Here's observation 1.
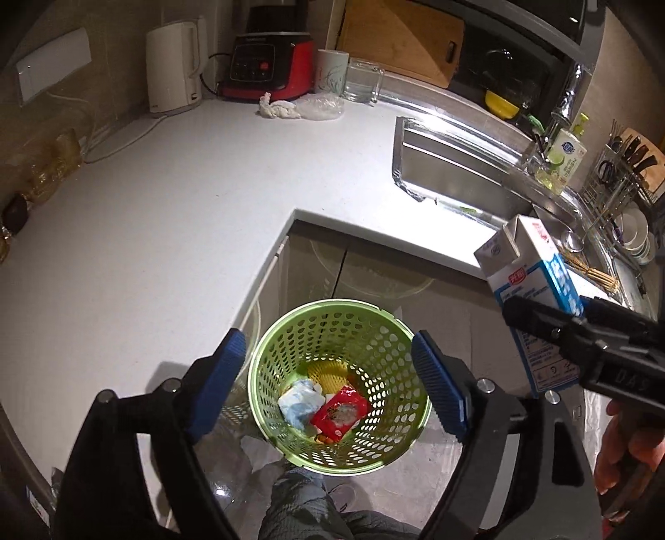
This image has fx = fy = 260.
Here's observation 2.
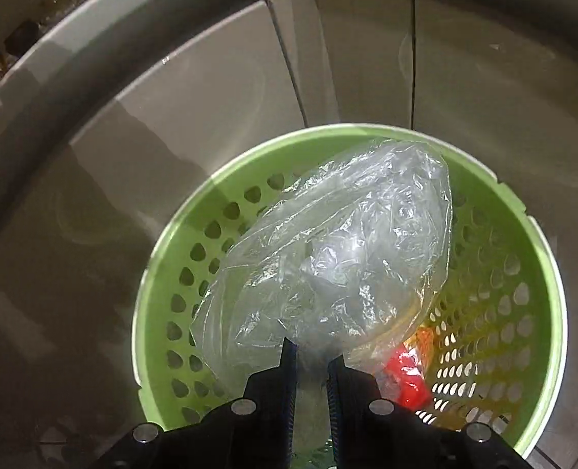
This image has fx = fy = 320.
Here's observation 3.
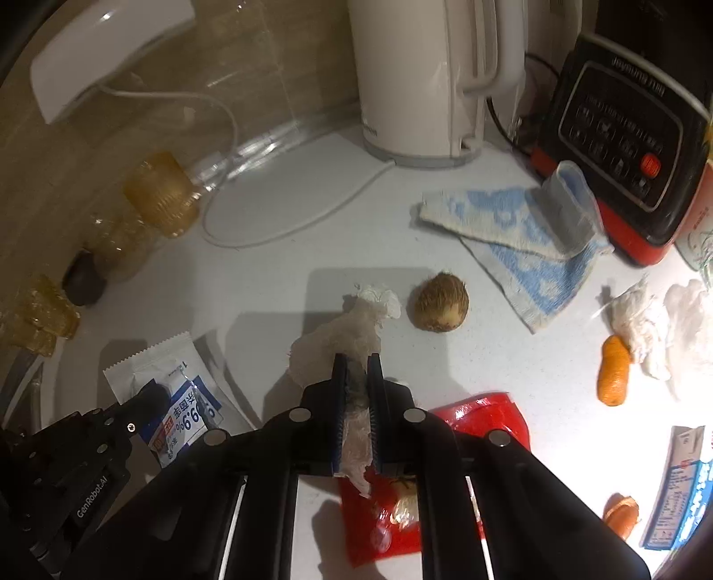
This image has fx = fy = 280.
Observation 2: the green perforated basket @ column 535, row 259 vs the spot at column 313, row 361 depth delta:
3.0 cm
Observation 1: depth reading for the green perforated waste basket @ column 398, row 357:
41.9 cm
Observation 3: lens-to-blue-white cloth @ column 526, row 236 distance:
19.5 cm
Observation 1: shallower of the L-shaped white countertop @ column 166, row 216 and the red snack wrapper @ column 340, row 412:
the L-shaped white countertop
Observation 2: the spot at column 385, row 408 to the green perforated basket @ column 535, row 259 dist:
14.5 cm
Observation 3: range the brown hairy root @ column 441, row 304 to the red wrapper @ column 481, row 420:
7.2 cm
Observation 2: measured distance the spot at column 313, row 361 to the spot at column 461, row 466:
7.2 cm
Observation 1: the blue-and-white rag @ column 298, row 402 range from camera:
48.3 cm
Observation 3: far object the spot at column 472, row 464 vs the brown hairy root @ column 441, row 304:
the brown hairy root @ column 441, row 304
